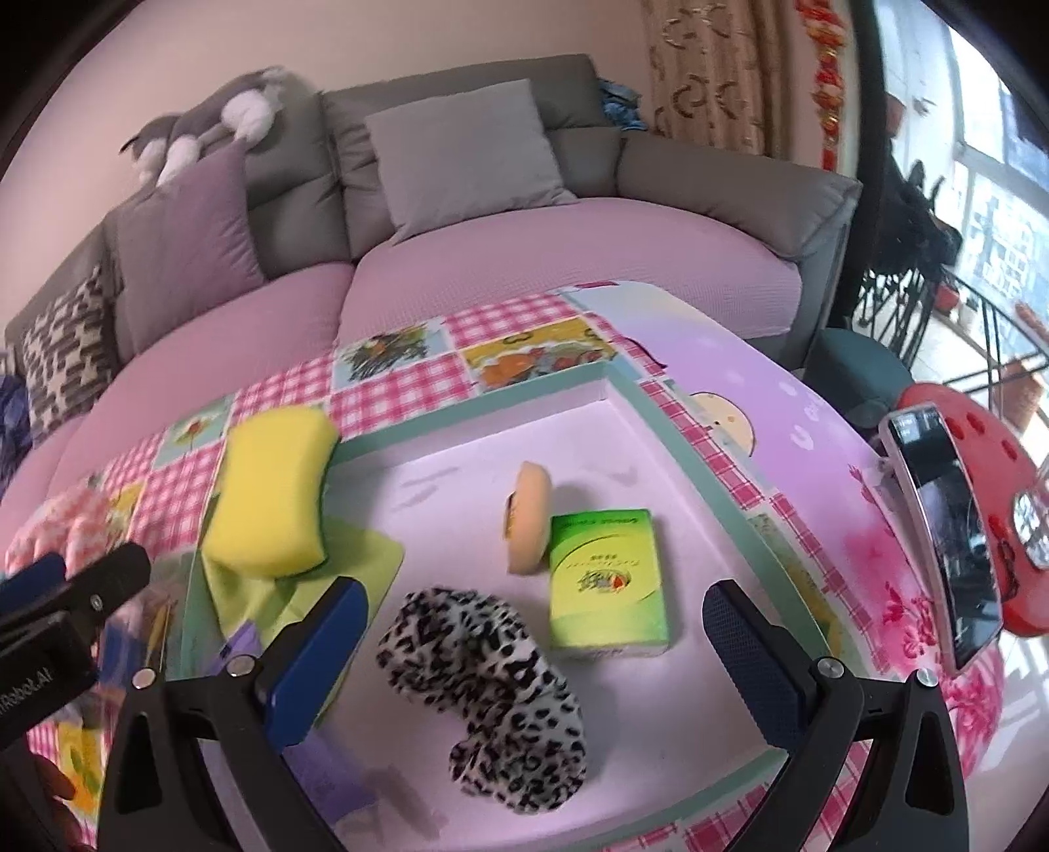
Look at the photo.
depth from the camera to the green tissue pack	0.156 metres
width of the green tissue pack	0.045 metres
